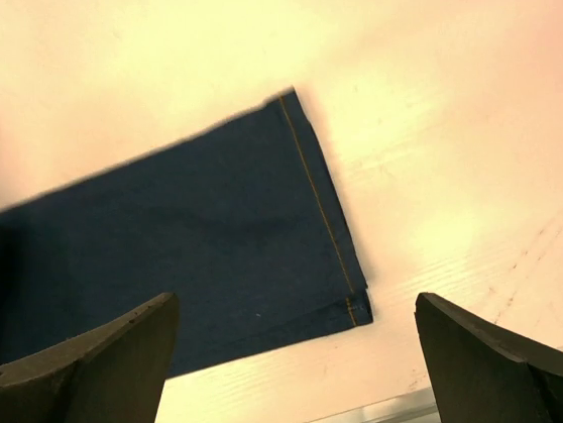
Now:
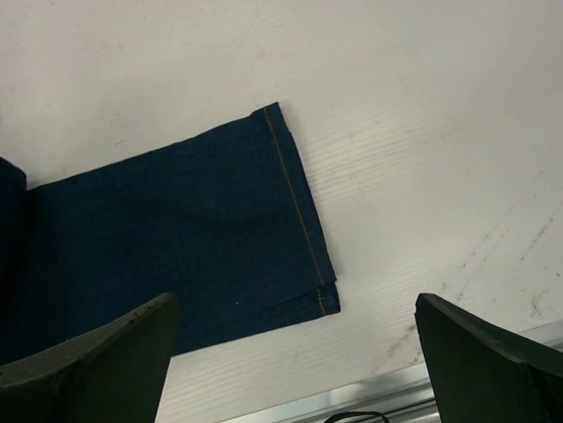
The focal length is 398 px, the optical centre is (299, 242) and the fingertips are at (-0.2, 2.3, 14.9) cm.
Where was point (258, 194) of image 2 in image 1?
[276, 193]
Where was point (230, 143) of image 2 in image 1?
[242, 138]
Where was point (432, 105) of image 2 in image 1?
[472, 83]
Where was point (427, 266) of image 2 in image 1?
[471, 267]
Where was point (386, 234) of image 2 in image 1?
[423, 234]
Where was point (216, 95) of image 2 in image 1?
[224, 83]
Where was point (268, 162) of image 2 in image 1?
[286, 157]
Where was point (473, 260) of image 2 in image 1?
[525, 260]
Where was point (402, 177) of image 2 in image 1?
[439, 167]
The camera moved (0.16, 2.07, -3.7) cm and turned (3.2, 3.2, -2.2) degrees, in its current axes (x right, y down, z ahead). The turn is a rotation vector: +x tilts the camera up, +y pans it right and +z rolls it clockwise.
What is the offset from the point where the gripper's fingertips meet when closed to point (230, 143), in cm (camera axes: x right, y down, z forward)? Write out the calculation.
In image 1: (242, 138)
Lens distortion: small
Corrected for the turn = (242, 138) rotated by (-3.2, -3.2, 2.2) degrees = (224, 158)
Shift in y = 158 - 143 = 15 px
Pixels from centre = 158 - 242 = -84 px
Depth = (focal length * move down - pixels from centre * move ahead) / shift = (398 * 2.07 - (-84) * (-3.7)) / 15 = (823.86 - 310.8) / 15 = 513.06 / 15 = 34.2 cm
Right of the camera = (x - centre x) * depth / focal length = (230 - 299) * 34.2 / 398 = -5.9 cm
Down from the camera = (y - centre y) * depth / focal length = (143 - 242) * 34.2 / 398 = -8.5 cm
From the fingertips = (right, down, depth) - fingertips = (-5.9, -8.5, 34.2) - (-0.2, 2.3, 14.9) = (-5.7, -10.8, 19.3) cm
If I closed now, would that point be between the fingertips? no
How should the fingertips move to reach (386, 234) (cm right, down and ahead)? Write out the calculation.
In image 1: (423, 234)
Lens distortion: small
Corrected for the turn = (423, 234) rotated by (-3.2, -3.2, 2.2) degrees = (399, 260)
Shift in y = 260 - 234 = 26 px
Pixels from centre = 260 - 242 = 18 px
Depth = (focal length * move down - pixels from centre * move ahead) / shift = (398 * 2.07 - 18 * (-3.7)) / 26 = (823.86 - (-66.6)) / 26 = 890.46 / 26 = 34.2 cm
Right of the camera = (x - centre x) * depth / focal length = (386 - 299) * 34.2 / 398 = 7.5 cm
Down from the camera = (y - centre y) * depth / focal length = (234 - 242) * 34.2 / 398 = -0.7 cm
From the fingertips = (right, down, depth) - fingertips = (7.5, -0.7, 34.2) - (-0.2, 2.3, 14.9) = (7.7, -3.0, 19.3) cm
If I closed now, would that point be between the fingertips? no
